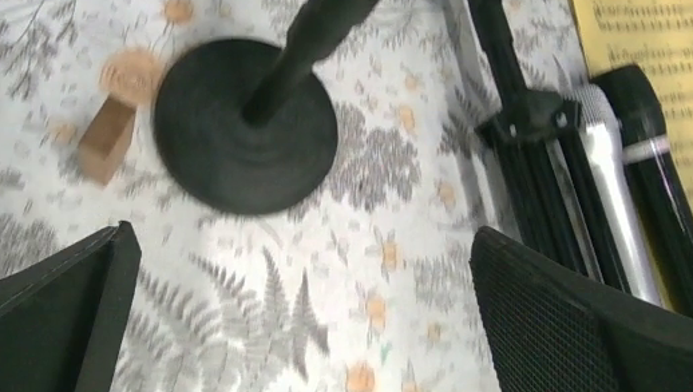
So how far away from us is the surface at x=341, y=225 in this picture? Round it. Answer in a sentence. The distance from the camera to the surface at x=341, y=225 is 36 cm.
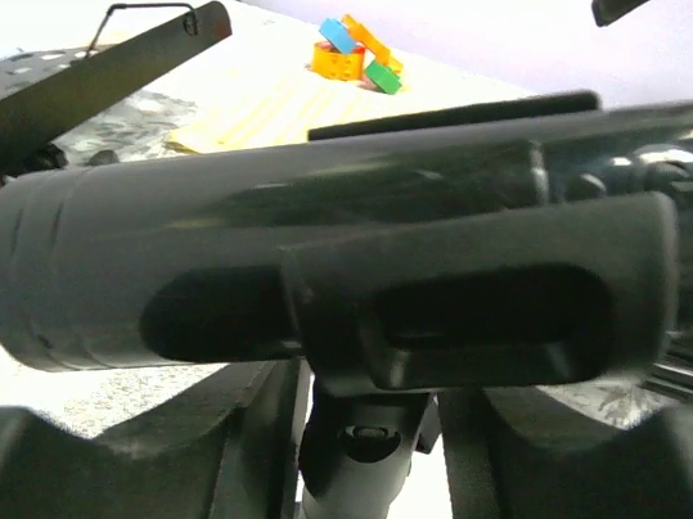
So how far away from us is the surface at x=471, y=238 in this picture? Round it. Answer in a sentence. The distance from the camera to the surface at x=471, y=238 is 6 cm.
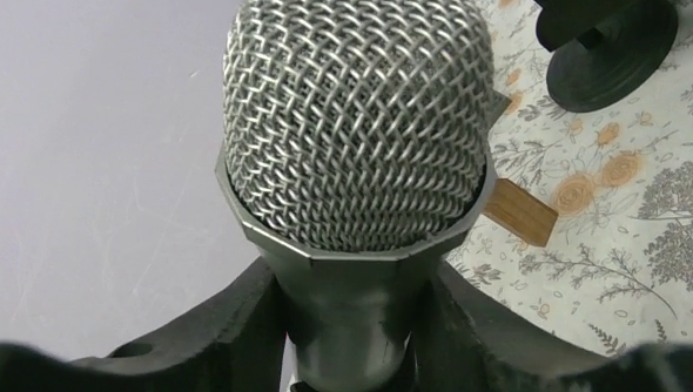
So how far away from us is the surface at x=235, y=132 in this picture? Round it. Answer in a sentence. The distance from the camera to the surface at x=235, y=132 is 9 cm.
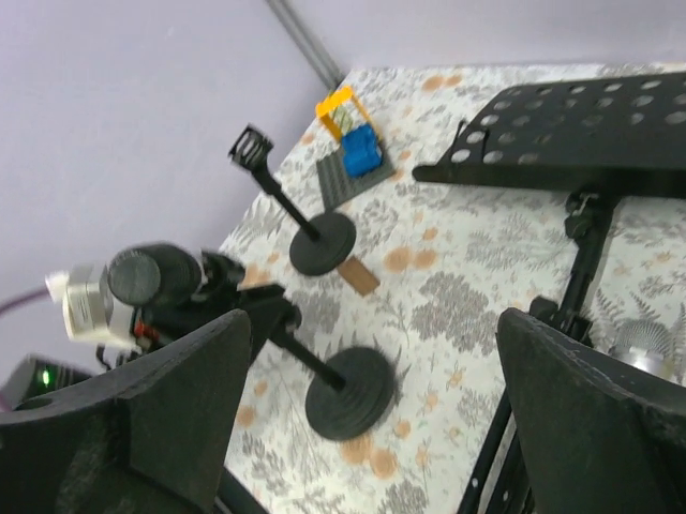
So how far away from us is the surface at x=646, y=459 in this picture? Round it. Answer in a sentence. The distance from the camera to the surface at x=646, y=459 is 6 cm.
